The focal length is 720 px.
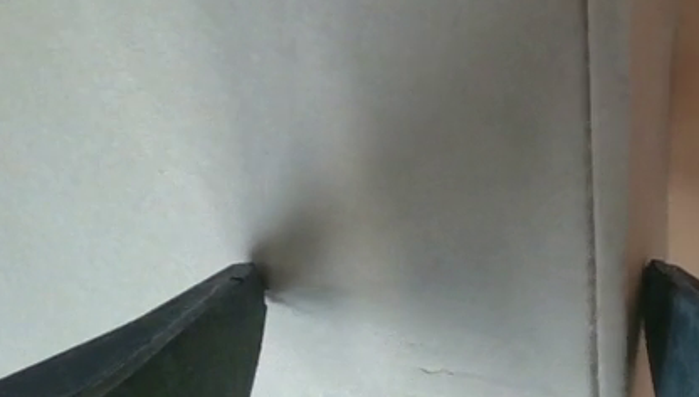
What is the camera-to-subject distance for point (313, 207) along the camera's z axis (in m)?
0.136

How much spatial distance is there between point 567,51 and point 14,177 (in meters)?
0.134

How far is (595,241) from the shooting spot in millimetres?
112

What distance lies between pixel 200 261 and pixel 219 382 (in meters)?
0.031

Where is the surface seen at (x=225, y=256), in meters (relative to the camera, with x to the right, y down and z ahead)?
(-0.025, 0.012, 0.156)

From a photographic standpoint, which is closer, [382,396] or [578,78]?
[578,78]

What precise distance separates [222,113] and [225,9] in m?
0.020

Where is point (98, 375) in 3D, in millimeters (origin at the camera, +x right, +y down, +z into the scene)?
(-32, 23, 97)

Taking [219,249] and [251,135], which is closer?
[251,135]

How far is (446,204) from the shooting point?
0.398 ft

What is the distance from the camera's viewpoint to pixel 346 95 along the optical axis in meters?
0.119

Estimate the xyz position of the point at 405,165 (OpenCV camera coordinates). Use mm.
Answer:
(10, -5, 121)

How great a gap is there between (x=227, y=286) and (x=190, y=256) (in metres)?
0.024

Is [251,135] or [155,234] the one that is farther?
[155,234]

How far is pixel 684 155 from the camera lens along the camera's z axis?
0.154m

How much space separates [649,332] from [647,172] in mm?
34

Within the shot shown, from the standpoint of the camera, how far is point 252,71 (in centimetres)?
12.6

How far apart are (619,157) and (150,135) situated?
90 mm

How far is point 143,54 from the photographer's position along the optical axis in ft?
0.446

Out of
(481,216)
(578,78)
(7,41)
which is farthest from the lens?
(7,41)

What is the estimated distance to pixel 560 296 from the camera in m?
0.120

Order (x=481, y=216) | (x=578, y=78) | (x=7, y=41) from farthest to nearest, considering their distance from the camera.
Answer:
(x=7, y=41)
(x=481, y=216)
(x=578, y=78)

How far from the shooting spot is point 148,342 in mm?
110
